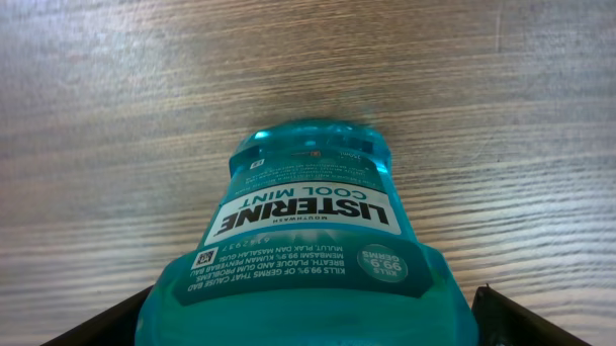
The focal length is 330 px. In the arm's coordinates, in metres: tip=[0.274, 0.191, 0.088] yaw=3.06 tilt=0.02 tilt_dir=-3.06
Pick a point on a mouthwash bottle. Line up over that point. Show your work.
Mouthwash bottle: at (311, 283)
Spot straight below the gripper: (317, 168)
Gap right in the picture ≈ -0.002 m
Gap up in the picture ≈ 0.025 m (as if seen from straight overhead; perspective puts the point's pixel below the landing spot)
Picture right, in the arm's axes = (cos(yaw), sin(yaw)) = (cos(3.06), sin(3.06)) = (-0.997, 0.082)
Picture up, in the arm's axes = (-sin(yaw), cos(yaw)) = (-0.082, -0.997)
Move = gap right * picture right + gap up * picture up = -0.002 * (-0.997, 0.082) + 0.025 * (-0.082, -0.997) = (0.000, -0.025) m
New position = tip + move = (0.274, 0.191) + (0.000, -0.025) = (0.274, 0.166) m
Distance to move = sqrt(0.000^2 + (-0.025)^2) = 0.025 m
Lined up before the move (within 0.02 m)? 0.025 >= 0.02, so no
